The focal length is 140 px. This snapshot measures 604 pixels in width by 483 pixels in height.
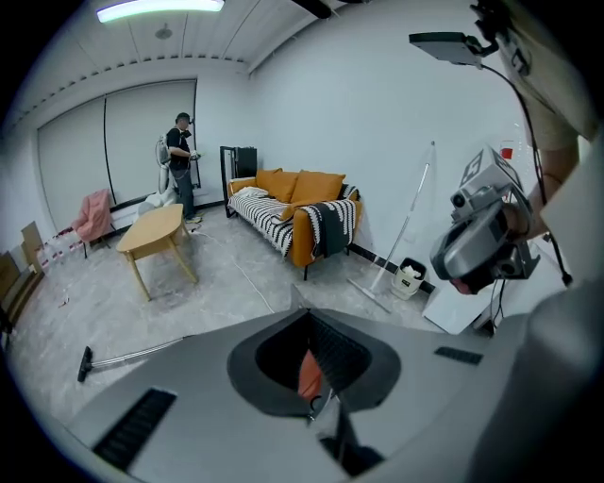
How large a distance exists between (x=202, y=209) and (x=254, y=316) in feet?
8.41

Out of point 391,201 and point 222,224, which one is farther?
point 222,224

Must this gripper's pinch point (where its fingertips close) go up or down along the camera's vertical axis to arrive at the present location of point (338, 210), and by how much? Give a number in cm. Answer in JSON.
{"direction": "up", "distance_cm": 25.6}

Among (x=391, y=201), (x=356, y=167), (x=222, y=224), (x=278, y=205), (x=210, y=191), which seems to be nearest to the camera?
(x=391, y=201)

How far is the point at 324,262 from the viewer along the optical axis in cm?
128.4

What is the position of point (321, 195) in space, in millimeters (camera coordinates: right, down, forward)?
(142, -384, 1171)

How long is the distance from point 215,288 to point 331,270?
36.97 inches

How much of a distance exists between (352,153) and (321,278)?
1.13 meters

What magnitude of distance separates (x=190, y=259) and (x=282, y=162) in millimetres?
1710

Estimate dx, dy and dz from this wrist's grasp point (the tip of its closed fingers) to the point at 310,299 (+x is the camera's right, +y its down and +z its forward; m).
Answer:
(0.035, 0.345, 0.817)

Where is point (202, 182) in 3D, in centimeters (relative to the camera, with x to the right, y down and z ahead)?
(-196.9, -113.1, 229.6)

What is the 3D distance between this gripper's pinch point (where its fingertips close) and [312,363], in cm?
27.4

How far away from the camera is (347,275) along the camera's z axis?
1145mm

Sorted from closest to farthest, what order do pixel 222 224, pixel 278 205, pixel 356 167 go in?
pixel 356 167 < pixel 278 205 < pixel 222 224

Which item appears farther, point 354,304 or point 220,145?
point 220,145

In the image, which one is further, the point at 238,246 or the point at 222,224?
the point at 222,224

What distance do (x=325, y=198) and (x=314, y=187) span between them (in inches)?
6.60

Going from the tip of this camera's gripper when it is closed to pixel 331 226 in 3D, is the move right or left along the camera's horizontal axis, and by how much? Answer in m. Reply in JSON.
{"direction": "right", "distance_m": 0.168}

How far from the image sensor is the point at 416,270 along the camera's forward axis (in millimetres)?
963

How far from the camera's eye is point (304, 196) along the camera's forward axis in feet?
4.28

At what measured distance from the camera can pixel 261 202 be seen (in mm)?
1488

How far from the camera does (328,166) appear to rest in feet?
4.46

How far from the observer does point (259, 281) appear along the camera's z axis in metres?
1.03

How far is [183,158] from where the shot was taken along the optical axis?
4.956 ft

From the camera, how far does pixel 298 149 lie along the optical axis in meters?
1.59

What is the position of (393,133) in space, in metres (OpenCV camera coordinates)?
(0.665, -0.811, 0.819)

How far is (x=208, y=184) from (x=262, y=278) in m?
2.47
